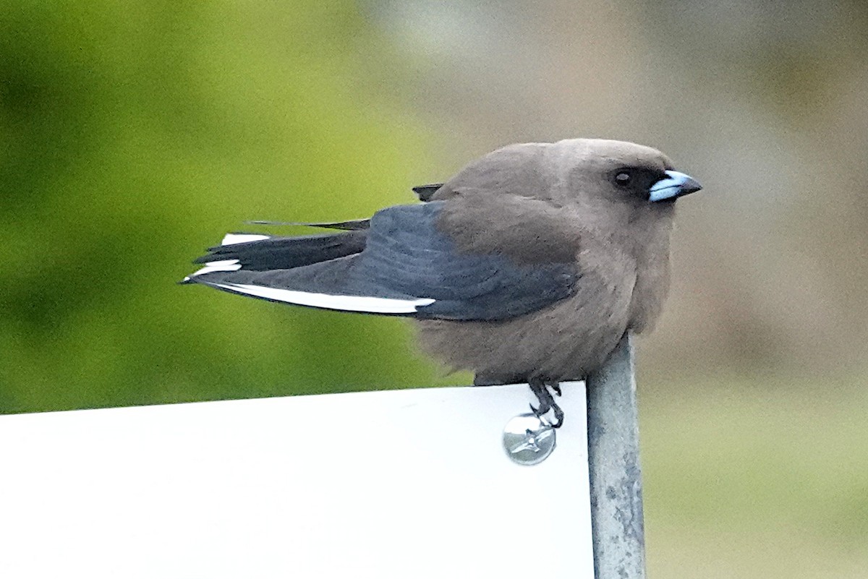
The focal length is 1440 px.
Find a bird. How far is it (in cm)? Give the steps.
Location: (494, 260)
Edge pixels: (181, 282), (667, 243)
Size in pixels = sqrt((667 - 181)^2 + (282 - 243)^2) = 488 px
True size ≈ 14.1 cm
Distance from the camera = focal length * true size / size in pixels = 1440 * 14.1 / 488 = 41.6 cm
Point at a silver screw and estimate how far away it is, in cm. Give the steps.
Location: (528, 439)
Edge pixels: (503, 427), (552, 449)
Size in pixels = sqrt((552 - 503)^2 + (449 - 427)^2) = 54 px
True size ≈ 1.5 cm
Distance from the camera = focal length * true size / size in pixels = 1440 * 1.5 / 54 = 40.0 cm
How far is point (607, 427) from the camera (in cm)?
39.9
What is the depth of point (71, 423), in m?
0.400
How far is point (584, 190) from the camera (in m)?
0.419
